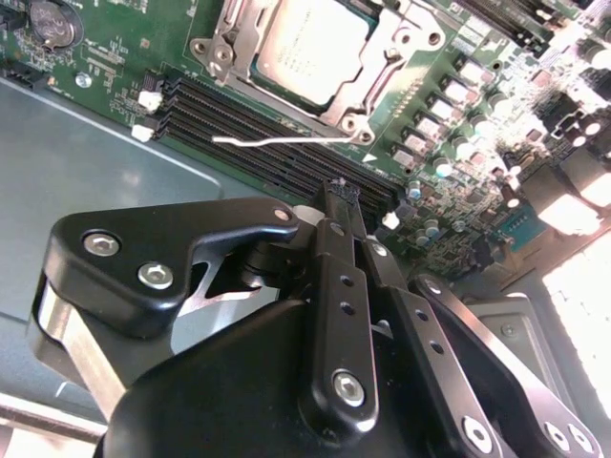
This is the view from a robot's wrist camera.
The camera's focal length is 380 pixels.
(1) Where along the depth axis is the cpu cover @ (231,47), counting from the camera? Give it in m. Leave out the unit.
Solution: 0.175
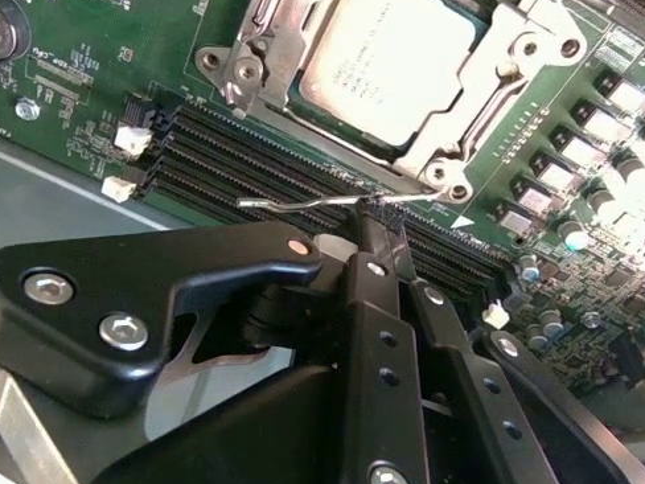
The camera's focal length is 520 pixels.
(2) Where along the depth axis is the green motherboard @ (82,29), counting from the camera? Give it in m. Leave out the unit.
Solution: 0.168
